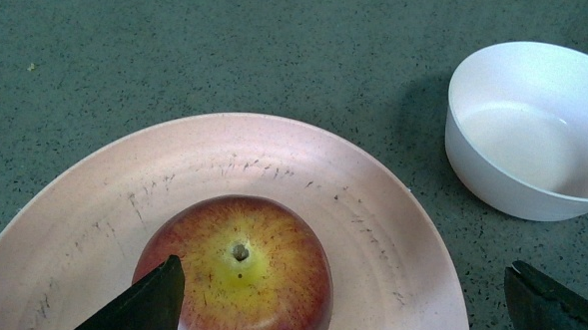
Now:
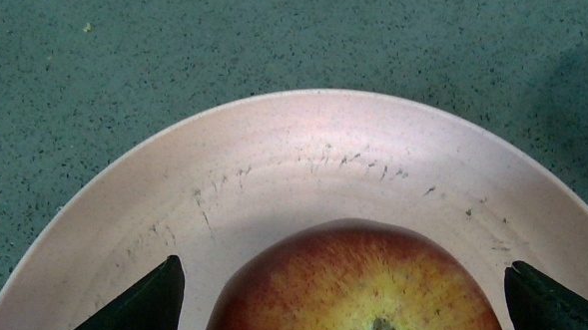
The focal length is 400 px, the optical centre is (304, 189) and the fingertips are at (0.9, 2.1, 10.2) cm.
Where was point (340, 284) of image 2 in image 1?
[214, 225]
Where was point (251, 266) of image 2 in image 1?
[163, 226]
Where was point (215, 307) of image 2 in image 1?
[140, 254]
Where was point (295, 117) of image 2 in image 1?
[207, 134]
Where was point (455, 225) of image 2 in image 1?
[327, 207]
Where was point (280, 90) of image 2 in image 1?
[196, 114]
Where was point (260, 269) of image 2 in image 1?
[168, 225]
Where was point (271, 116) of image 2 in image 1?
[188, 134]
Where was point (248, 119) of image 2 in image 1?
[170, 137]
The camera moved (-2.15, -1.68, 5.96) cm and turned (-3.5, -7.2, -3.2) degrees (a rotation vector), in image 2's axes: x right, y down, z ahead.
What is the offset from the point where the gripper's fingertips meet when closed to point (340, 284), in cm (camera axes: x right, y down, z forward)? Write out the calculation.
In image 1: (214, 225)
Lens distortion: small
Without the rotation = (214, 225) rotated by (3.5, 7.2, 3.2) degrees = (265, 196)
Disparity in y = 196 - 284 = -88 px
Pixels from centre = 196 - 189 = 7 px
Depth = (focal length * move down - pixels from centre * move ahead) / disparity = (400 * (-1.68) - 7 * 5.96) / (-88) = (-672 - 41.72) / (-88) = -713.72 / (-88) = 8.1 cm
Right of the camera = (x - centre x) * depth / focal length = (340 - 304) * 8.1 / 400 = 0.7 cm
Down from the camera = (y - centre y) * depth / focal length = (284 - 189) * 8.1 / 400 = 1.9 cm
From the fingertips = (right, down, depth) - fingertips = (0.7, 1.9, 8.1) - (0.9, 2.1, 10.2) = (-0.2, -0.2, -2.1) cm
Between the fingers? maybe
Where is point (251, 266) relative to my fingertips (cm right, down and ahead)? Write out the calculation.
In image 1: (163, 226)
Lens distortion: small
Without the rotation = (163, 226) rotated by (3.5, 7.2, 3.2) degrees = (217, 194)
Disparity in y = 194 - 266 = -72 px
Pixels from centre = 194 - 189 = 5 px
Depth = (focal length * move down - pixels from centre * move ahead) / disparity = (400 * (-1.68) - 5 * 5.96) / (-72) = (-672 - 29.8) / (-72) = -701.8 / (-72) = 9.7 cm
Right of the camera = (x - centre x) * depth / focal length = (251 - 304) * 9.7 / 400 = -1.3 cm
Down from the camera = (y - centre y) * depth / focal length = (266 - 189) * 9.7 / 400 = 1.9 cm
From the fingertips = (right, down, depth) - fingertips = (-1.3, 1.9, 9.7) - (0.9, 2.1, 10.2) = (-2.2, -0.2, -0.5) cm
Between the fingers? maybe
